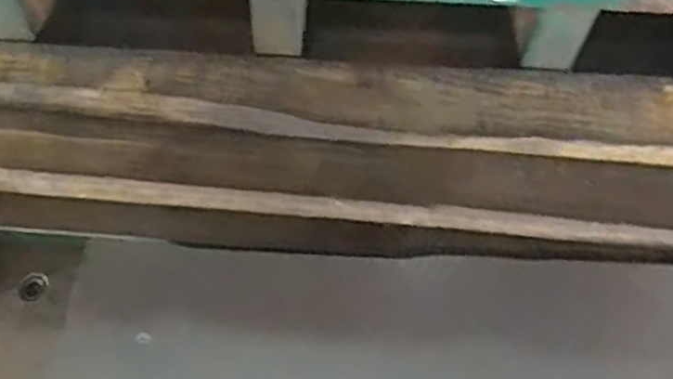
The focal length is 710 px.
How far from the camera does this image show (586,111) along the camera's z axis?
58.6cm

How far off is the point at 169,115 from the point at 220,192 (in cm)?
7.7

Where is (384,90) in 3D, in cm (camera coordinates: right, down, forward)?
(3.7, -8.1, 58.0)

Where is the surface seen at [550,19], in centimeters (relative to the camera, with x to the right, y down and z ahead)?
(16.2, -13.1, 55.5)

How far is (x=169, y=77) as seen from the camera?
59.1 cm

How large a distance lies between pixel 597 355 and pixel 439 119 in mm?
213

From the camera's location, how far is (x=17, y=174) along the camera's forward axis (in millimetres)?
539

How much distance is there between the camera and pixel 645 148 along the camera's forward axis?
0.58 metres

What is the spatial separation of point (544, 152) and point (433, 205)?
0.10m

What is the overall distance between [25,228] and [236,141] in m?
0.20

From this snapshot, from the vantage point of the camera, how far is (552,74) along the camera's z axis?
603 millimetres

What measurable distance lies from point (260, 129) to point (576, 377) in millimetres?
307

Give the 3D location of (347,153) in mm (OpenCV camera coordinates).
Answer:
(7, -29, 561)

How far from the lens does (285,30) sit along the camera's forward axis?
0.57 meters

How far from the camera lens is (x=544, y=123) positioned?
1.911ft

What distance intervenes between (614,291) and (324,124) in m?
0.25

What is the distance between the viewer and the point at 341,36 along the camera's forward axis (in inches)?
27.78

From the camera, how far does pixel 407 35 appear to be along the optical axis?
0.72m
